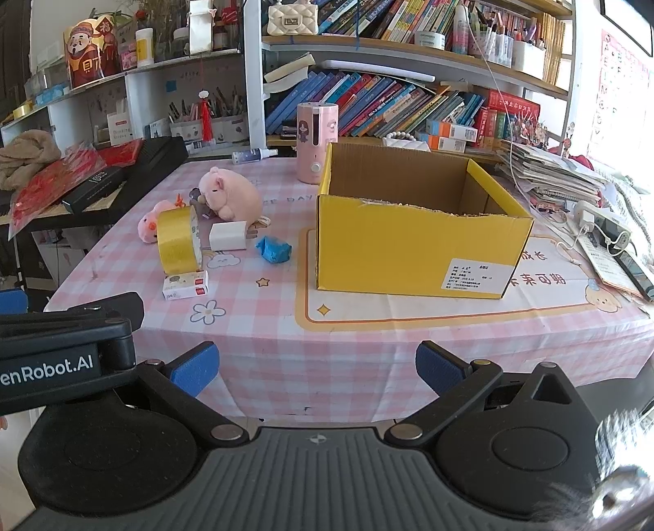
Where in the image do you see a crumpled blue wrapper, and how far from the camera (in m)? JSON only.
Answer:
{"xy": [274, 249], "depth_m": 0.386}

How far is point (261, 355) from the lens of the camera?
0.313m

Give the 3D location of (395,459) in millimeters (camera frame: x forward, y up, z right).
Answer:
(46, -34, 14)

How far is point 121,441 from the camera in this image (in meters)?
0.044

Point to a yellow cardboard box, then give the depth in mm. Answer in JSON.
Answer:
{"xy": [413, 249], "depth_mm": 310}

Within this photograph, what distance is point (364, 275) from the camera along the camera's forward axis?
1.105 ft

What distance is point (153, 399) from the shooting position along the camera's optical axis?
2.65 inches

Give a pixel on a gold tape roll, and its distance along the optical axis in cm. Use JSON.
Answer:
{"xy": [178, 239], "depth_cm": 32.5}

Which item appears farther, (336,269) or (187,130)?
(187,130)

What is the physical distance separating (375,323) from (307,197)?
1.058 ft

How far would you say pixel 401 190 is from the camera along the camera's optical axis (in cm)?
49.5

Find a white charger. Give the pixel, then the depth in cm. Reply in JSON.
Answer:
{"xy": [228, 236], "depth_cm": 40.8}

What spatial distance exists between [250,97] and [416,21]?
508 mm

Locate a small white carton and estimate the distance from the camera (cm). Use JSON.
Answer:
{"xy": [186, 284], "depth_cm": 33.8}

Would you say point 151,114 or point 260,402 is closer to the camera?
point 260,402

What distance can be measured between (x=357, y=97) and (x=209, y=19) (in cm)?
45.3

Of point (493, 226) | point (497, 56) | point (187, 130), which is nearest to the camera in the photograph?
point (493, 226)

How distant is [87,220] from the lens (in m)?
0.546

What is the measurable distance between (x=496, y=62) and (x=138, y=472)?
0.948 meters

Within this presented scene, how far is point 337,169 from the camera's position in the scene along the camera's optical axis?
0.483 m

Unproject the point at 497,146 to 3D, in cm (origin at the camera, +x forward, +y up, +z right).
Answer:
(81.3, 40.8, 59.8)

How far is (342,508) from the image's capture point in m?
0.035
